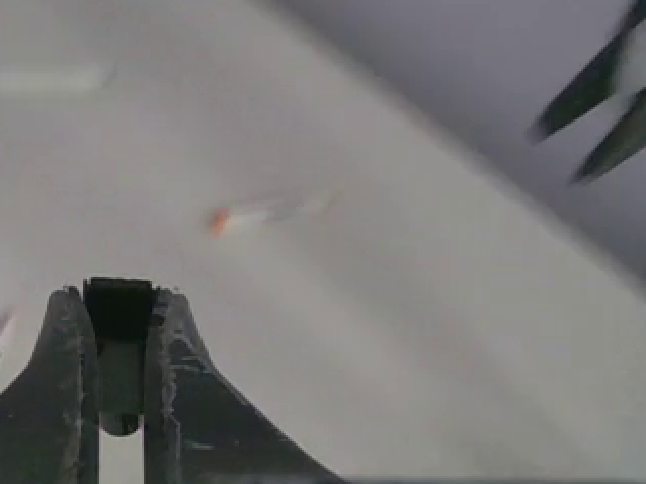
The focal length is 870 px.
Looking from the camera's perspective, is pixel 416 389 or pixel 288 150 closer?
pixel 416 389

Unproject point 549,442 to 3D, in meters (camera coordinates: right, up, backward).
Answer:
(0.151, -0.138, -0.651)

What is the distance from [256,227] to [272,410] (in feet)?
0.495

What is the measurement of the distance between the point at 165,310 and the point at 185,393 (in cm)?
3.6

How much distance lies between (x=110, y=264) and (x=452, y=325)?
26.0 cm

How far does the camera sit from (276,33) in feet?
2.705

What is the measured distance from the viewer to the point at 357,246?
695 mm

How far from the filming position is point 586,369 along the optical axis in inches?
27.97

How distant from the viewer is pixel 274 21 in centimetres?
83.6

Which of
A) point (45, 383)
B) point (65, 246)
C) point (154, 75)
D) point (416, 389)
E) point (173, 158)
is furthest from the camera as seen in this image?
point (154, 75)

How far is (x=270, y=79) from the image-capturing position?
2.553 feet

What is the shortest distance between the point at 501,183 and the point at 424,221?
0.357 feet

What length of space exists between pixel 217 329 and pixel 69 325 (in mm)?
474

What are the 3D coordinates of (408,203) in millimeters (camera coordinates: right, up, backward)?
(65, 32, -747)

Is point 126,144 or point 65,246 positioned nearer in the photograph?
point 65,246

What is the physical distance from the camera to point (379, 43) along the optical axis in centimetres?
86.3

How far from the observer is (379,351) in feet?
2.096

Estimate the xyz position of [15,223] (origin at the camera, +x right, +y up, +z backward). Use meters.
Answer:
(-0.213, 0.012, -0.575)

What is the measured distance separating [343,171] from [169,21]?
21.1cm

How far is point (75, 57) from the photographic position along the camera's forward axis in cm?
69.8

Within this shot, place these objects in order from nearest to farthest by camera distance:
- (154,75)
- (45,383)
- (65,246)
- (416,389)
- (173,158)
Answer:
(45,383) < (65,246) < (416,389) < (173,158) < (154,75)

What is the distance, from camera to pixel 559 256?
2.558 ft
